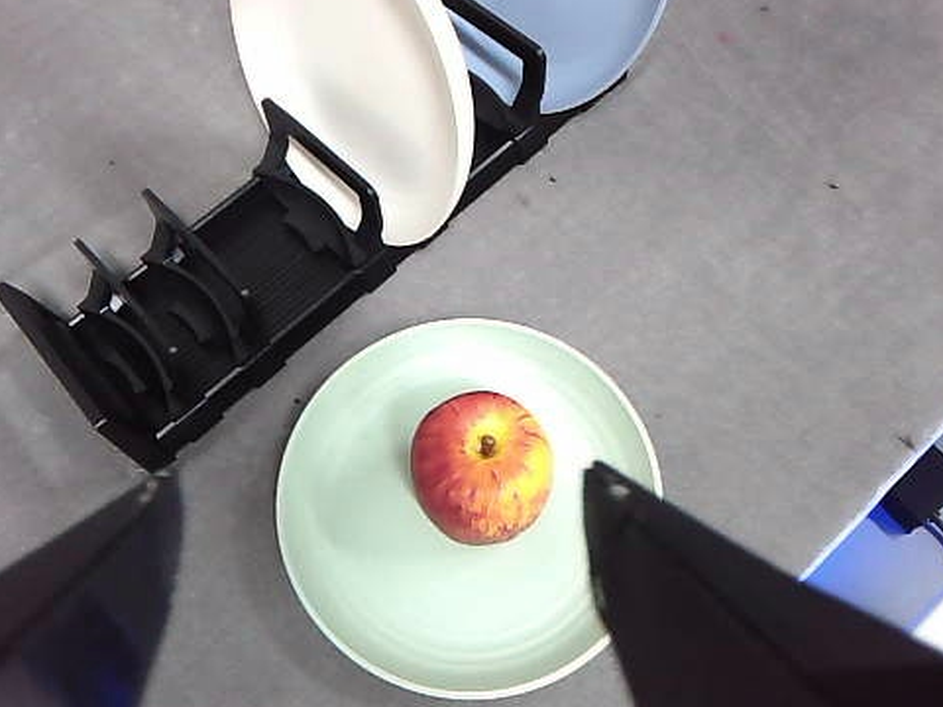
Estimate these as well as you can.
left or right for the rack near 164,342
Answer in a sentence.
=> In the photo, the rack near 164,342 is found to the left of the gripper.
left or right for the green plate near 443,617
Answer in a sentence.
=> In the photo, the green plate near 443,617 is found to the right of the gripper.
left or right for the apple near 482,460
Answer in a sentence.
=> In the photo, the apple near 482,460 is found to the right of the gripper.
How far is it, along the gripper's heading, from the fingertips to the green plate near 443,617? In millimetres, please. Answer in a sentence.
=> For the fingertips to be even with the green plate near 443,617, the arm must advance 257 millimetres.
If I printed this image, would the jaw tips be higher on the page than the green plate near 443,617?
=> Yes.
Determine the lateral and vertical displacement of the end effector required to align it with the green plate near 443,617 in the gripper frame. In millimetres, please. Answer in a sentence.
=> In gripper coordinates, pointing the fingers straight at the green plate near 443,617 calls for a shift of 31 millimetres to the right and 232 millimetres down.
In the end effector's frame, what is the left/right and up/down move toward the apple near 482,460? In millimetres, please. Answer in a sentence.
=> To line the gripper up with the apple near 482,460 in its own frame, it should move 47 millimetres to the right and 141 millimetres down.
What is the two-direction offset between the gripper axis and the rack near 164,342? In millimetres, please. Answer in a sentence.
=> To line the gripper up with the rack near 164,342 in its own frame, it should move 133 millimetres to the left and 133 millimetres down.
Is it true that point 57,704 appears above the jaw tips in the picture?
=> No.
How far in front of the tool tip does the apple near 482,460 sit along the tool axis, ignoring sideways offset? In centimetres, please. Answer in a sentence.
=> The along-axis distance from the fingertips to the apple near 482,460 works out to 25.8 centimetres.
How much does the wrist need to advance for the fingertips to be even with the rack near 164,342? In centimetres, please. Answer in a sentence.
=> The remaining forward travel before the fingers are even with the rack near 164,342 is 38.6 centimetres.
